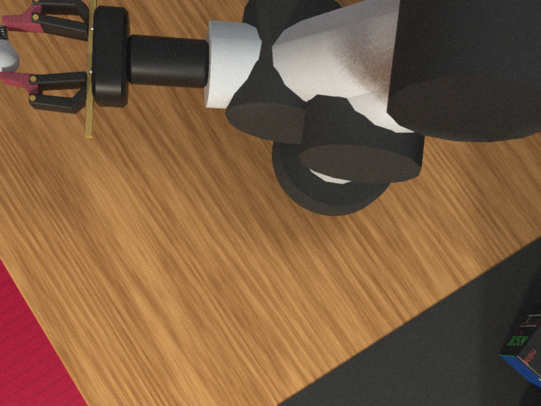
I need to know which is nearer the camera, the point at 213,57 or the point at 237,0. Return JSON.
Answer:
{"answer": "point at 213,57"}
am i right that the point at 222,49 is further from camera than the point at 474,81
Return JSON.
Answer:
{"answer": true}
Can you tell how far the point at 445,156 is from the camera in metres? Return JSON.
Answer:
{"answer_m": 0.640}
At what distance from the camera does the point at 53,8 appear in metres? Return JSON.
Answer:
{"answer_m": 0.496}
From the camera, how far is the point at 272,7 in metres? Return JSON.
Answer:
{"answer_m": 0.500}
